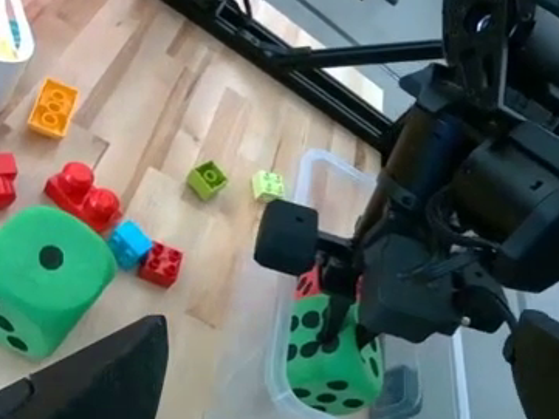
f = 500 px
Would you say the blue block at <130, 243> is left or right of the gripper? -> left
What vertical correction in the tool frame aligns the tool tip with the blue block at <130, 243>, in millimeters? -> down: 91mm
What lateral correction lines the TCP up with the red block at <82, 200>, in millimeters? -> left: 196mm
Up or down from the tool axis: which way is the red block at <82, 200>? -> down
